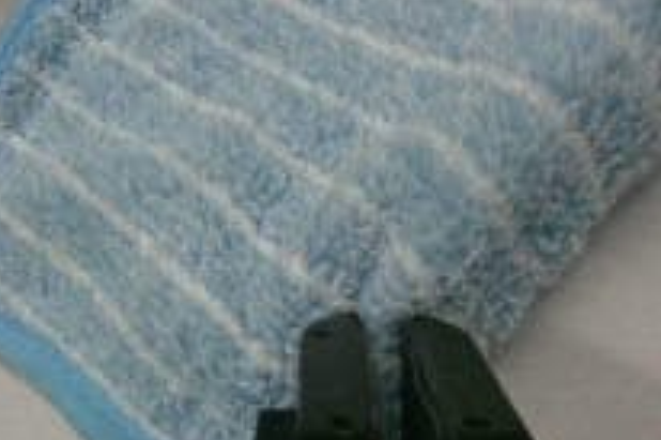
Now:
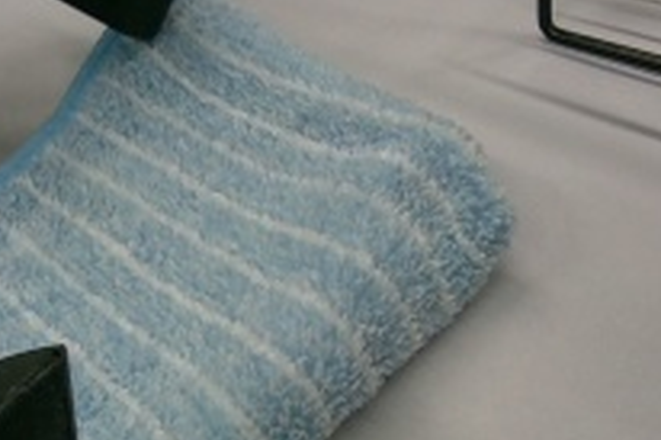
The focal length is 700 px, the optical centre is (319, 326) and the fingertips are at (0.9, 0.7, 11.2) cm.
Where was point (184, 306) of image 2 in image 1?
[381, 52]
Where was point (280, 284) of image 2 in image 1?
out of view
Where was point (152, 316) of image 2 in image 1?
[337, 69]
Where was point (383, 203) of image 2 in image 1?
out of view
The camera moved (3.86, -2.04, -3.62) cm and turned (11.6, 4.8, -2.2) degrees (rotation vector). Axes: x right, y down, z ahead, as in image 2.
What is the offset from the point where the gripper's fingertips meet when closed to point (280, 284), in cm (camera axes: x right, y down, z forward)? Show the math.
In image 1: out of view, so can't triangulate
Depth by eye ≈ 16.8 cm
Right of the camera = (x - centre x) * depth / focal length = (280 - 319) * 16.8 / 700 = -0.9 cm
Down from the camera = (y - centre y) * depth / focal length = (284 - 326) * 16.8 / 700 = -1.0 cm
Offset = (right, down, depth) - fingertips = (-0.9, -1.0, 16.8) - (0.9, 0.7, 11.2) = (-1.8, -1.7, 5.6) cm
Between the fingers? no
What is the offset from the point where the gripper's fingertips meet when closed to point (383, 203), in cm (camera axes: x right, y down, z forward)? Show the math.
In image 1: out of view, so can't triangulate
Depth by eye ≈ 16.6 cm
Right of the camera = (x - centre x) * depth / focal length = (383 - 319) * 16.6 / 700 = 1.5 cm
Down from the camera = (y - centre y) * depth / focal length = (203 - 326) * 16.6 / 700 = -2.9 cm
Offset = (right, down, depth) - fingertips = (1.5, -2.9, 16.6) - (0.9, 0.7, 11.2) = (0.6, -3.6, 5.4) cm
Between the fingers? no
